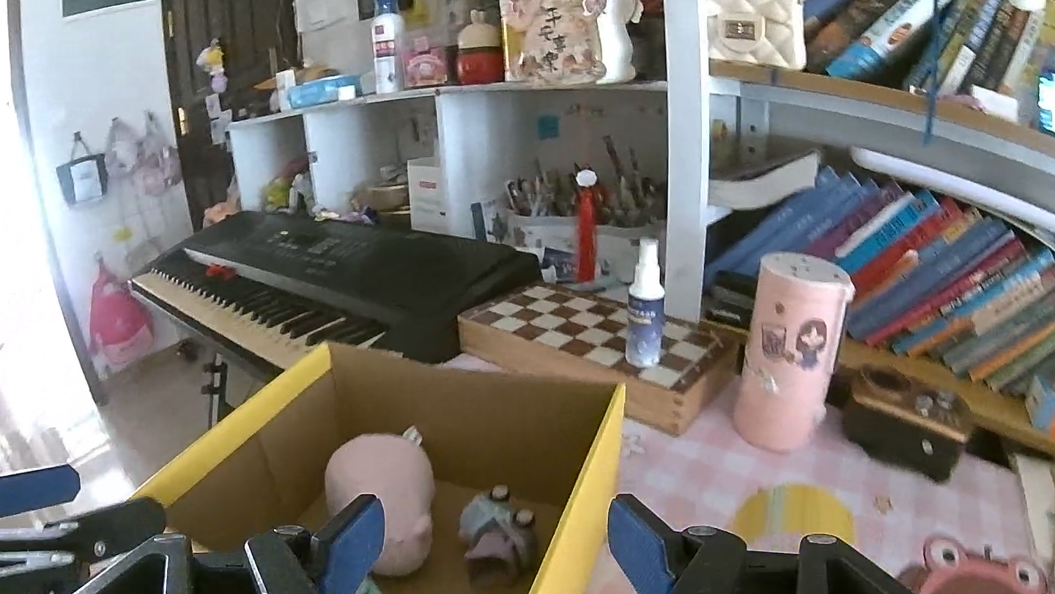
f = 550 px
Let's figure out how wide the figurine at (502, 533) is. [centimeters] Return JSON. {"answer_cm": 5.0}
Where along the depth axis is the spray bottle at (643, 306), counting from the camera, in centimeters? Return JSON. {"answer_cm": 46.5}
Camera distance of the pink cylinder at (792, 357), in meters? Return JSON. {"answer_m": 0.398}
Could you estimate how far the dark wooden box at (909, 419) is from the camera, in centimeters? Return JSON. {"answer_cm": 37.9}
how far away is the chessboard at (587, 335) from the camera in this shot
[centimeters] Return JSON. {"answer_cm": 55.9}
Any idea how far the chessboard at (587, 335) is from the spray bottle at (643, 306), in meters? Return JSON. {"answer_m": 0.102}
